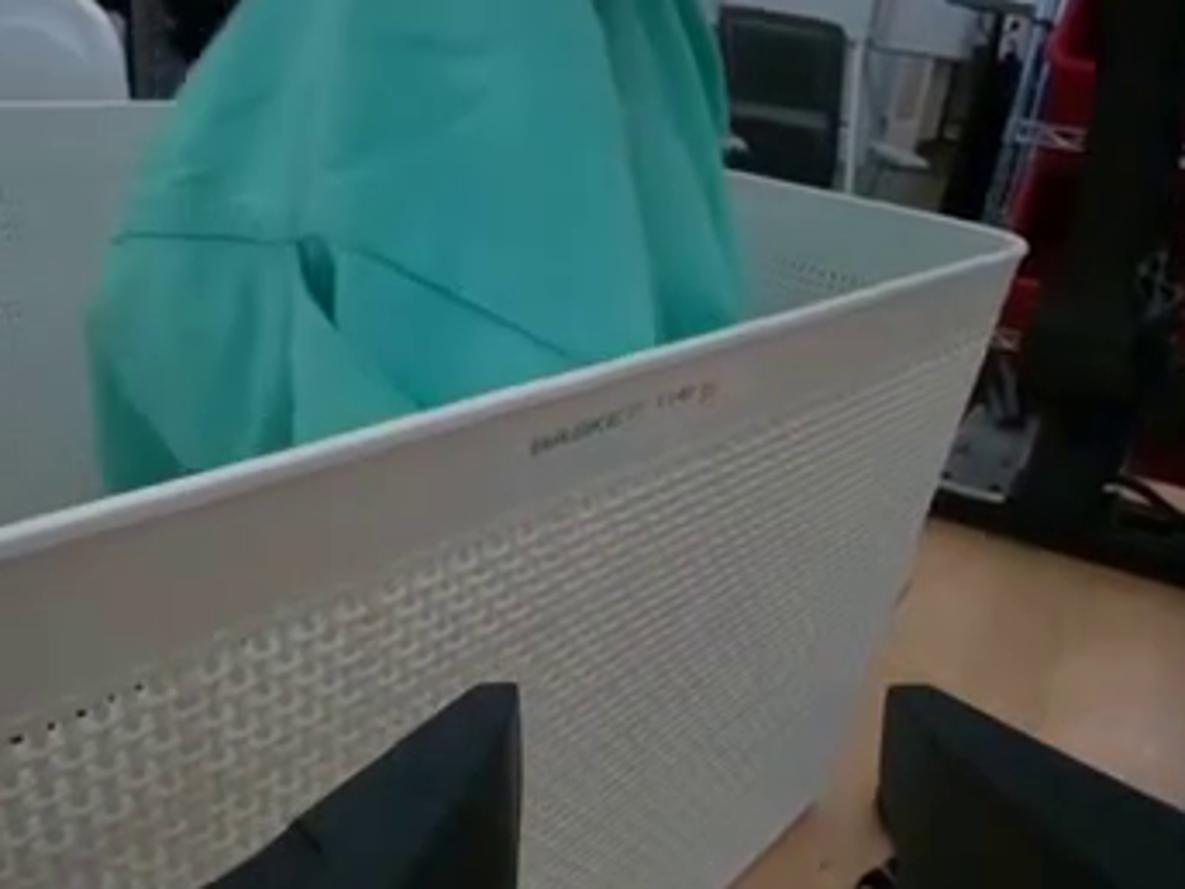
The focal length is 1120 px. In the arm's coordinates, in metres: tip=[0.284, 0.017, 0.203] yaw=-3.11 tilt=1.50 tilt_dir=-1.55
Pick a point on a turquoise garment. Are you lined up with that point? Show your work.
Turquoise garment: at (428, 198)
Where the gripper would land if it went straight down: below the picture
Offset right in the picture ~ -0.055 m
Offset up in the picture ~ 0.167 m
Picture right, in the arm's axes = (cos(yaw), sin(yaw)) = (cos(-3.11), sin(-3.11)) = (-1.000, -0.032)
Picture up, in the arm's axes = (-sin(yaw), cos(yaw)) = (0.032, -1.000)
Move = offset right * picture right + offset up * picture up = -0.055 * (-1.000, -0.032) + 0.167 * (0.032, -1.000) = (0.060, -0.165) m
Goal = tip + move = (0.284, 0.017) + (0.060, -0.165) = (0.344, -0.148) m
Distance to move = sqrt(0.060**2 + (-0.165)**2) = 0.176 m
Lined up (within 0.02 m)? 0.176 >= 0.02, so no
